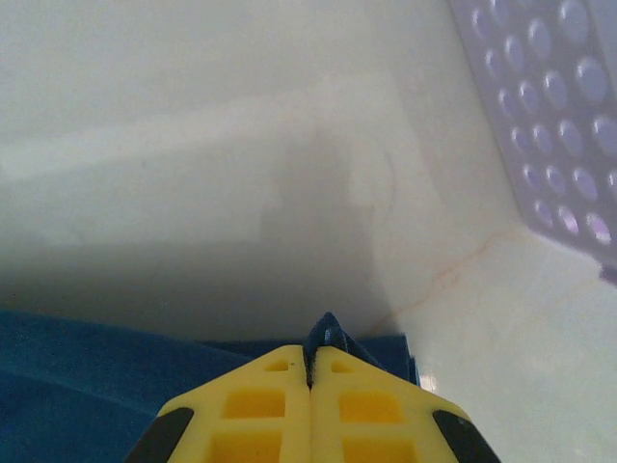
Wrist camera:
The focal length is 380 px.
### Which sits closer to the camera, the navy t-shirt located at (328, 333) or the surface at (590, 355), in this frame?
the navy t-shirt located at (328, 333)

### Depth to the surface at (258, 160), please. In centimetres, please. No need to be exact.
16 centimetres

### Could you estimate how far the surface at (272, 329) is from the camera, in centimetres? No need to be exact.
18 centimetres

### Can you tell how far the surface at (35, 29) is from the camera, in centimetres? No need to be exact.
16 centimetres

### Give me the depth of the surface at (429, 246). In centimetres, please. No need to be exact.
17 centimetres

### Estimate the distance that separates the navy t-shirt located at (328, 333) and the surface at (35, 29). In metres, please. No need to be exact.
0.17 metres

